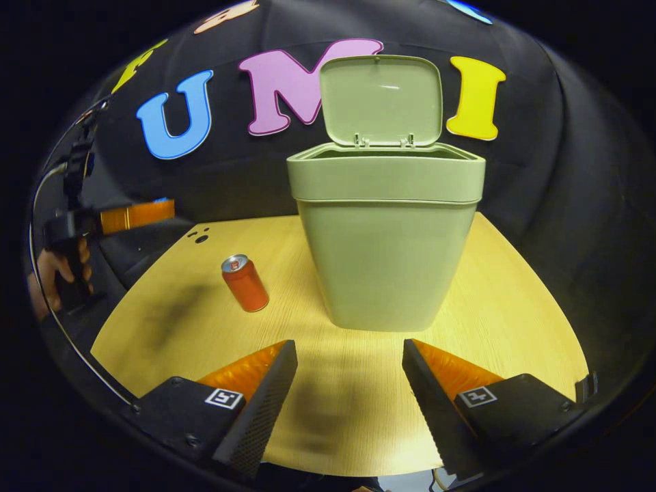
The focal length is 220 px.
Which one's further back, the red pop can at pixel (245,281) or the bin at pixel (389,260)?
the red pop can
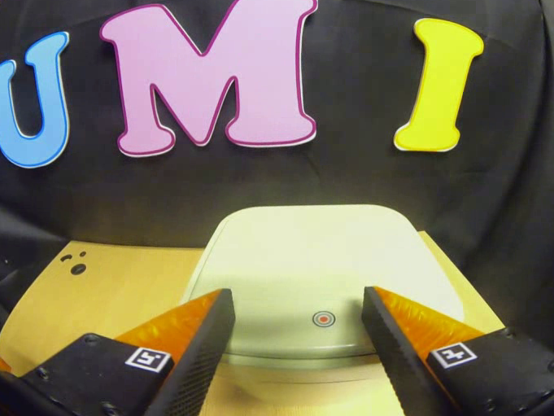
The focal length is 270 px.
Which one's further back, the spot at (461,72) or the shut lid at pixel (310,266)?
the spot at (461,72)
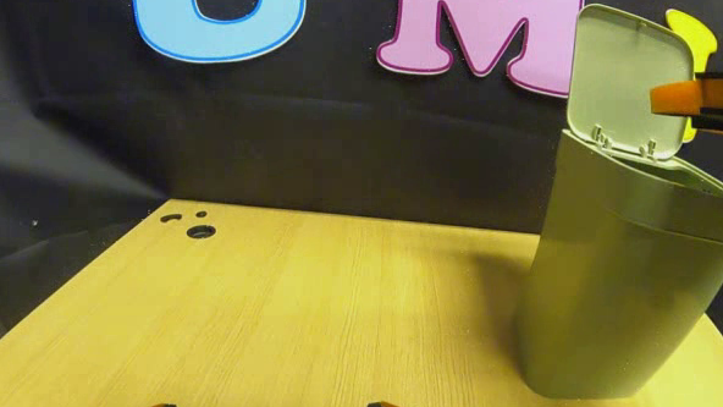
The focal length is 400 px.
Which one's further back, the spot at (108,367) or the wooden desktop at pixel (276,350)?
the wooden desktop at pixel (276,350)
